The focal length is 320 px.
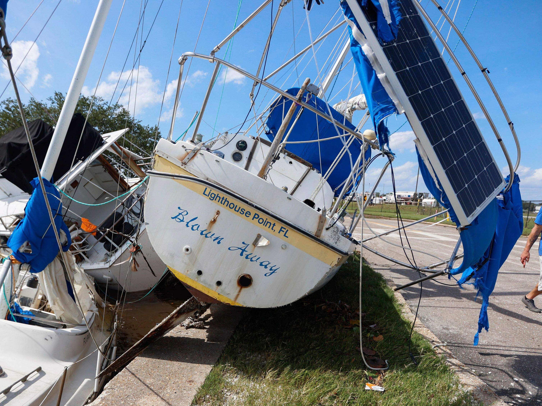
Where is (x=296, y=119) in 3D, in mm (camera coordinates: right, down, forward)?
(304, -966, 3708)

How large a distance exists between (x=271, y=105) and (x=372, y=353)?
405 centimetres

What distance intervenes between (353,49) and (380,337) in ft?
9.77

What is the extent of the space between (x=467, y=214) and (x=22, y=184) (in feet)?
26.0

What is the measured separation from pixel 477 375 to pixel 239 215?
2722mm

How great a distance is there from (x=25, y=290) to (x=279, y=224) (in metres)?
3.91

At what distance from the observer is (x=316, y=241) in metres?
3.22

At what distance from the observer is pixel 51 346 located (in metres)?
3.16

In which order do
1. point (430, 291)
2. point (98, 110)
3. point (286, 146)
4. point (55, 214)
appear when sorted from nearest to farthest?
point (55, 214)
point (430, 291)
point (286, 146)
point (98, 110)

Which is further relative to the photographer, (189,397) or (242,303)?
(242,303)

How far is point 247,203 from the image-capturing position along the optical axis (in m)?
3.19

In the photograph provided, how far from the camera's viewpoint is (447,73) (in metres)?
4.02

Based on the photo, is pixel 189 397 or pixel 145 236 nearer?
pixel 189 397

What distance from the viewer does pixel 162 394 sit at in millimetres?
2549

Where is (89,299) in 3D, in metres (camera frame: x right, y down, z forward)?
(-2.09, 1.12, 3.76)

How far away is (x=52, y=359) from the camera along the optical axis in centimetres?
315

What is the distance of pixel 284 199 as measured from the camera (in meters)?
3.25

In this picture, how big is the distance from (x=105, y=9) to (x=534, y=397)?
5493 millimetres

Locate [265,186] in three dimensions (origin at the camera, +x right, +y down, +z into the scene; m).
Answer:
(-0.05, -0.16, 3.24)

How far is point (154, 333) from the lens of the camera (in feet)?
11.1

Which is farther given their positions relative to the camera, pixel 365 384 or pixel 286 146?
pixel 286 146

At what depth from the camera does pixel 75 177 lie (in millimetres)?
6661

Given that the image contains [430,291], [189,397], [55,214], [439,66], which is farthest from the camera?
[430,291]
